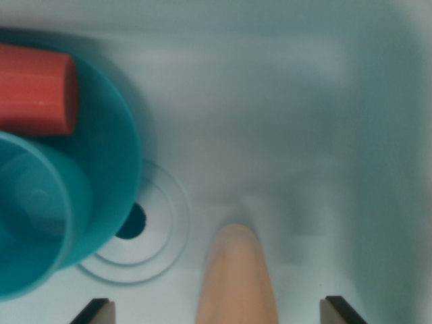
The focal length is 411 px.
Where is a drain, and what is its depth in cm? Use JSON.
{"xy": [135, 223], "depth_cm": 18.6}
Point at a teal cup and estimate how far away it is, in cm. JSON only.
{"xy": [30, 216], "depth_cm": 18.1}
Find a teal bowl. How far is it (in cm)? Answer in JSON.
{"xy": [111, 155], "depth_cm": 17.3}
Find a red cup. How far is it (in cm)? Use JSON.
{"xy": [35, 91], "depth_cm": 14.5}
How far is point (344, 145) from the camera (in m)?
0.177
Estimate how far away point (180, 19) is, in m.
0.151
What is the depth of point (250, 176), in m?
0.183
